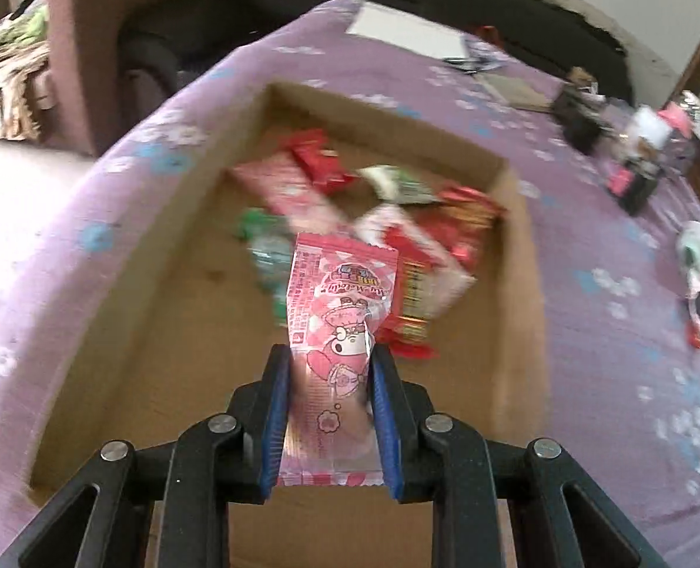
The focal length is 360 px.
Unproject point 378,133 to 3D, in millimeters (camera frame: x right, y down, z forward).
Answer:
(23, -114, 259)

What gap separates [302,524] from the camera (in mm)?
131

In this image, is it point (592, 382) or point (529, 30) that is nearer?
point (592, 382)

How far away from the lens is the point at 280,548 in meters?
0.123

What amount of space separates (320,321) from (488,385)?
116 millimetres

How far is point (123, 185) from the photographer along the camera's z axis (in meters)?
0.191

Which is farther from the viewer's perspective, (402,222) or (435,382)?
(402,222)

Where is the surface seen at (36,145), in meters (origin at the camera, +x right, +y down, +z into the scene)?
(-1.369, -0.586, 1.052)

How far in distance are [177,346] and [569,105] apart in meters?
0.548

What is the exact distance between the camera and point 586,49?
104.7 cm

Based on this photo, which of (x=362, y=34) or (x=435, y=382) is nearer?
(x=435, y=382)

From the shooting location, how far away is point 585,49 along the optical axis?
3.442ft

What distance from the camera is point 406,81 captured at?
14.25 inches

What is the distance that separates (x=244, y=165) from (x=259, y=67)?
0.159m

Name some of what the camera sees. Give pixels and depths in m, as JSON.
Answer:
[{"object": "pink cartoon snack packet", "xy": [341, 311], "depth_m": 0.127}, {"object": "open cardboard box", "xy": [521, 281], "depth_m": 0.206}, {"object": "brown armchair", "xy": [112, 10], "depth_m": 0.715}]

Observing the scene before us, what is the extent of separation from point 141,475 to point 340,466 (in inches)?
2.37

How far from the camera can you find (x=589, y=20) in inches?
41.09

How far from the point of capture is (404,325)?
6.90 inches
